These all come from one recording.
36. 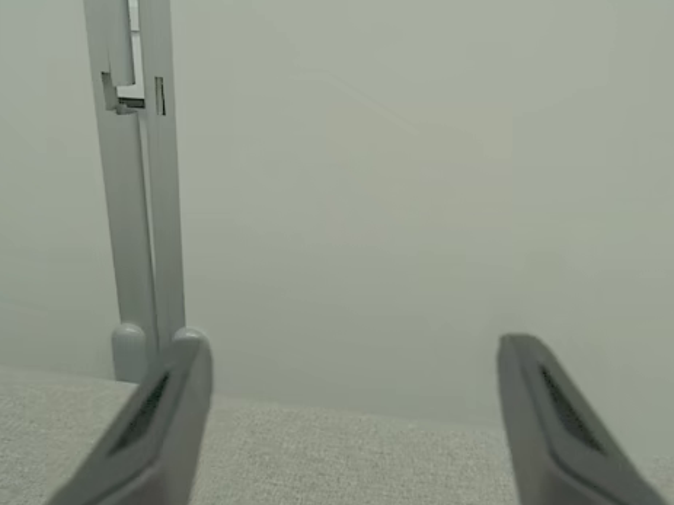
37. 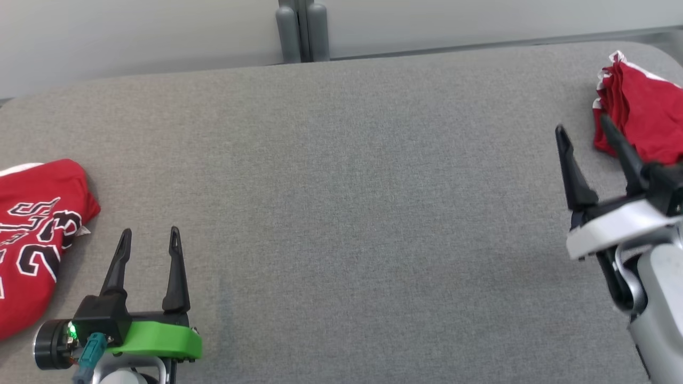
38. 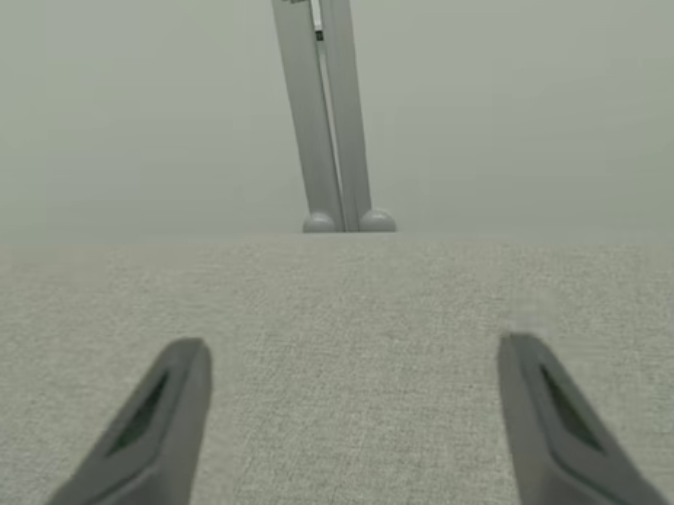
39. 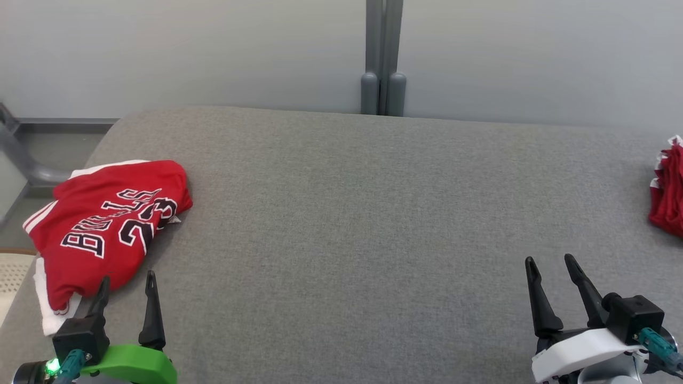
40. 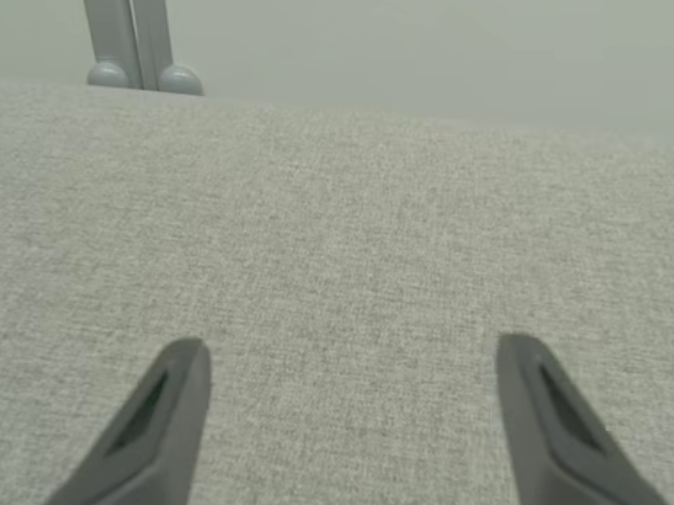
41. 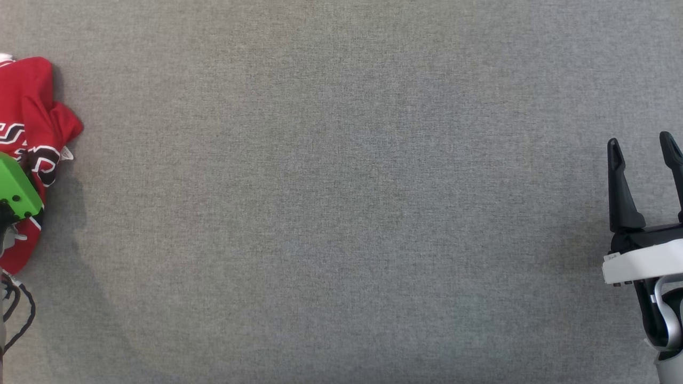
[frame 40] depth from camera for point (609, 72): Approx. 63.3 centimetres.
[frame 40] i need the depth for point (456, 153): Approx. 30.6 centimetres.
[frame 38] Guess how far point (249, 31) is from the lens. Approx. 75.4 centimetres.
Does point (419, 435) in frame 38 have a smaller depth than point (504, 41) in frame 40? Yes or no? Yes.
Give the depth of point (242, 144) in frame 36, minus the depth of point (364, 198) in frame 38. -12.6 centimetres.
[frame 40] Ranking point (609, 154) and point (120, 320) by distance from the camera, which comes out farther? Point (609, 154).
